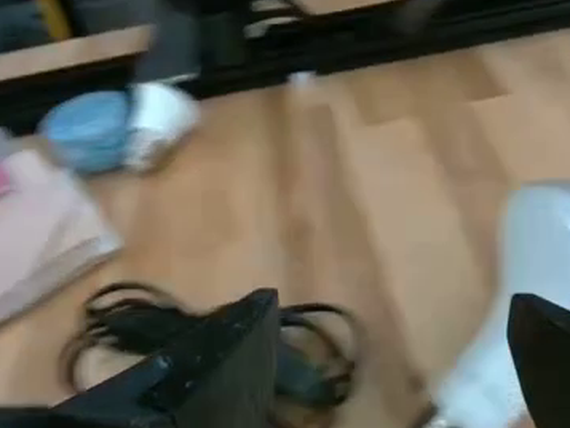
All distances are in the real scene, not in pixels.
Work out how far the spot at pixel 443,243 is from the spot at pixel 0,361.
Approx. 250 mm
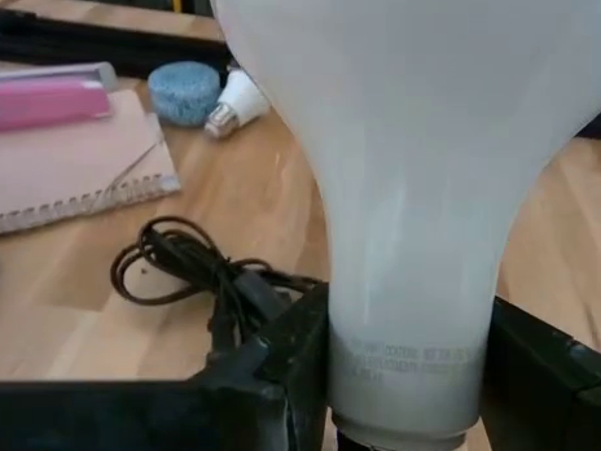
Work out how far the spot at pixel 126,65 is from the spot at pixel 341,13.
Approx. 458 mm
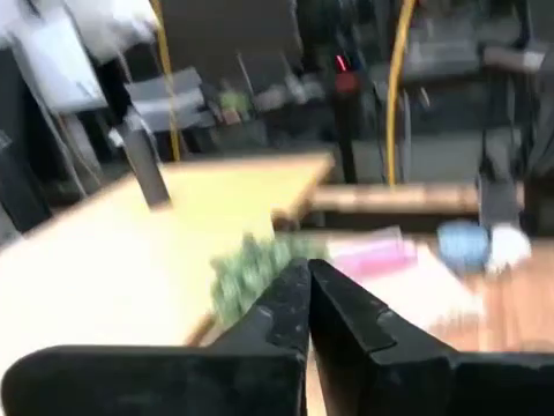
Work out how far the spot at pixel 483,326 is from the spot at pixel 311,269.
Approx. 405 mm
